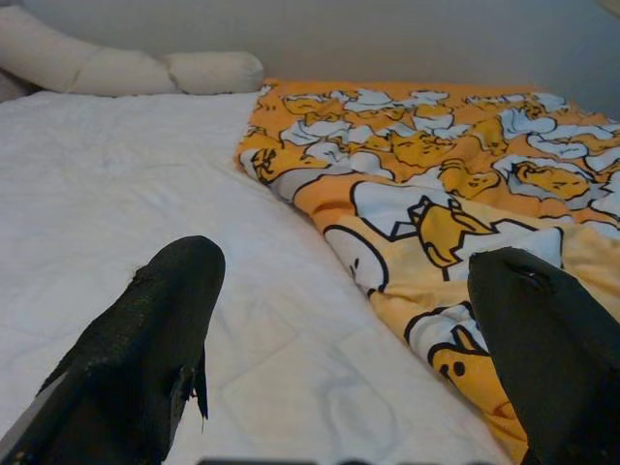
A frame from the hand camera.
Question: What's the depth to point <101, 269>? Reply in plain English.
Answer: Point <101, 269> is at a depth of 42.4 centimetres.

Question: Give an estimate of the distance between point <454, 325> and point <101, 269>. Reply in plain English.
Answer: The distance of point <454, 325> from point <101, 269> is about 36.2 centimetres.

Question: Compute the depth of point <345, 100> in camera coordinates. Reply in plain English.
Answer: As far as I can tell, point <345, 100> is 96.7 centimetres from the camera.

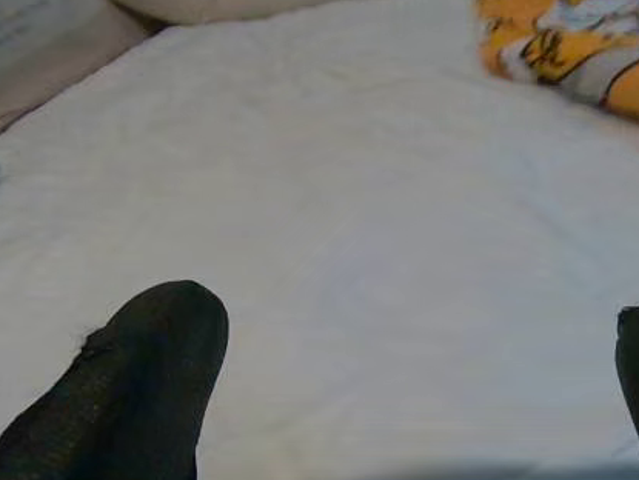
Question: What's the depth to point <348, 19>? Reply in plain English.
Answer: Point <348, 19> is at a depth of 104.9 centimetres.

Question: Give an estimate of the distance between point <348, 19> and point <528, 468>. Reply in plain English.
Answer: The distance of point <348, 19> from point <528, 468> is about 89.6 centimetres.

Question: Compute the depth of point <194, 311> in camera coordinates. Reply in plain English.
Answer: As far as I can tell, point <194, 311> is 9.2 centimetres from the camera.

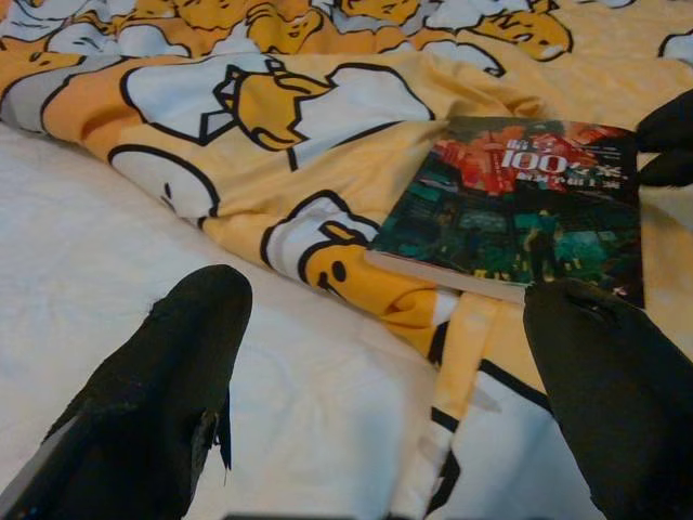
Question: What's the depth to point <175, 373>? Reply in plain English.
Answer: Point <175, 373> is at a depth of 6.4 centimetres.

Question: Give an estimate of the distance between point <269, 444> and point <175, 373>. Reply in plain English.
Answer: The distance of point <269, 444> from point <175, 373> is about 17.3 centimetres.

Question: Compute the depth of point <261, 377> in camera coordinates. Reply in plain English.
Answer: As far as I can tell, point <261, 377> is 24.1 centimetres from the camera.

